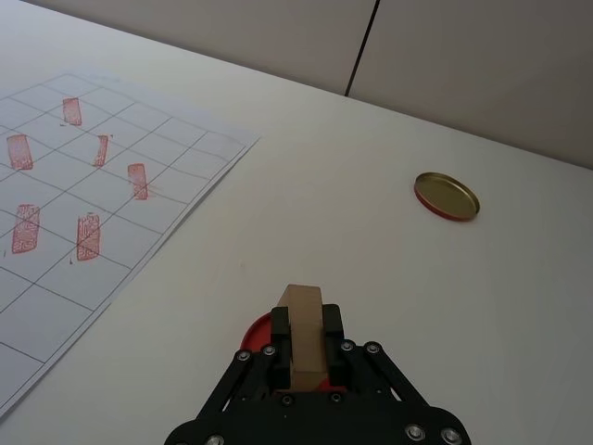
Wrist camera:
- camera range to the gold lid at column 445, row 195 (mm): 351
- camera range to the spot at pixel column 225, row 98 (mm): 383
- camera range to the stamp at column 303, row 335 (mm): 162
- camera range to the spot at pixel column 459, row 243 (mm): 312
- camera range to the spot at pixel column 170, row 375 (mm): 186
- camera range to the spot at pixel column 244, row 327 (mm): 213
